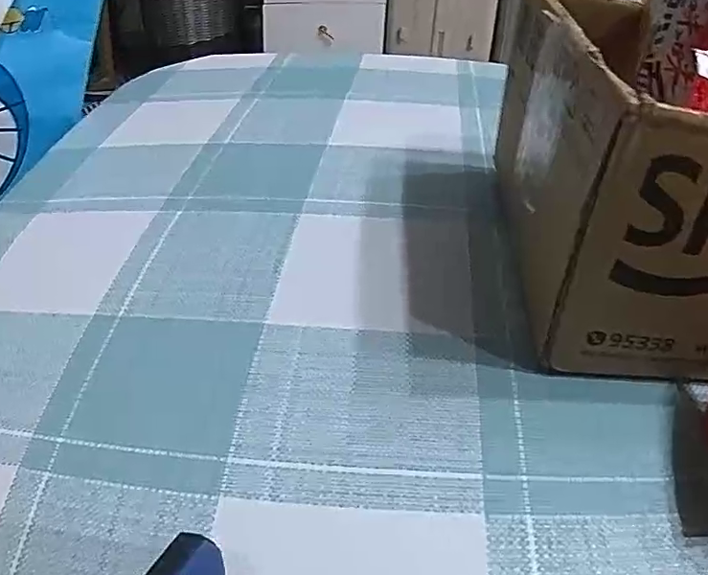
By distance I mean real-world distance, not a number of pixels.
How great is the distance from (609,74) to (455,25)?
5.367 feet

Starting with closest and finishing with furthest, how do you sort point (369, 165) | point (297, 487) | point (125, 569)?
point (125, 569)
point (297, 487)
point (369, 165)

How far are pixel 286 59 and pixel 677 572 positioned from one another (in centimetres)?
47.9

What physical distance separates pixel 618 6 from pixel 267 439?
0.25 metres

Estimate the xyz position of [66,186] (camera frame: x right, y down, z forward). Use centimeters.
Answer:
(-17.5, -6.5, 32.5)

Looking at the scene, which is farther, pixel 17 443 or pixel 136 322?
pixel 136 322

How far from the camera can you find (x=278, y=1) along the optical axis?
1623mm

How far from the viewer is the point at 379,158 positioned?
1.103 ft

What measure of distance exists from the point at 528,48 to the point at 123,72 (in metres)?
1.95

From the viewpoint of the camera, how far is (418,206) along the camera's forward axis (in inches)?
11.57

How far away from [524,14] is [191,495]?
0.821ft

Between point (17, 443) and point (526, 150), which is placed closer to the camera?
point (17, 443)

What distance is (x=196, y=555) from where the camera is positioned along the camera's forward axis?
0.334 ft

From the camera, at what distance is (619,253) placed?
163 mm

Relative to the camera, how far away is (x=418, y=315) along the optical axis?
230mm

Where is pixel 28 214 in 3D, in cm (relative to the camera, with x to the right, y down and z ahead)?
(-18.9, -4.8, 30.3)

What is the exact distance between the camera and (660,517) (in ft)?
0.50

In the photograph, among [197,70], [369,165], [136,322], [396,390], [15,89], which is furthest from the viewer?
[197,70]

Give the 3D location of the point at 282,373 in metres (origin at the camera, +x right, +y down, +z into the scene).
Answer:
(-0.026, 0.030, 0.207)

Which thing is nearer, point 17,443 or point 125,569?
point 125,569

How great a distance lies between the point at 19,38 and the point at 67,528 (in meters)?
0.39

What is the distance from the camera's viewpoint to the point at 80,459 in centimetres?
17.8

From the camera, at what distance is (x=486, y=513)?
0.526 ft
